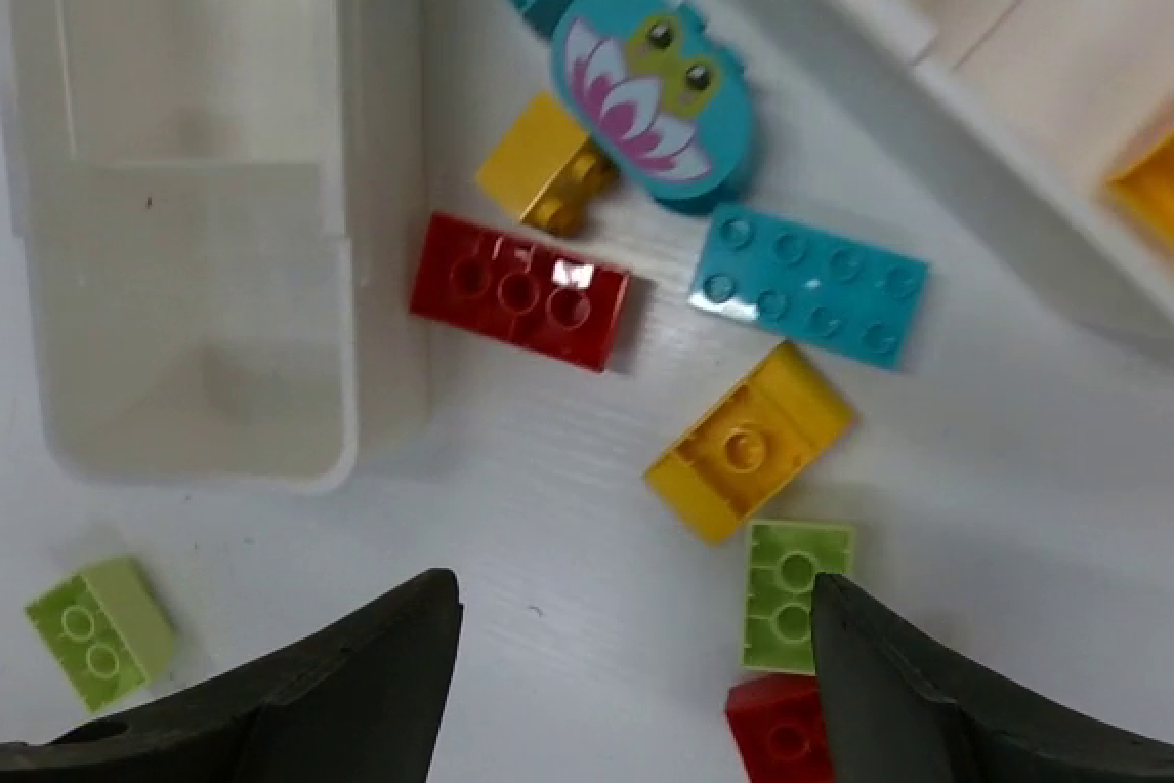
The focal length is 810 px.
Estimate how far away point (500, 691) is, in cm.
28.6
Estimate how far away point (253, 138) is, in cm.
26.3
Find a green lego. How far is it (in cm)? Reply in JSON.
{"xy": [101, 624], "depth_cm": 28.6}
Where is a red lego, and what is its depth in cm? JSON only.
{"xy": [496, 285], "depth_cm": 24.1}
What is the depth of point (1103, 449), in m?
0.240
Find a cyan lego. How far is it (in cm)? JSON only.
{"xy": [843, 296], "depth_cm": 22.8}
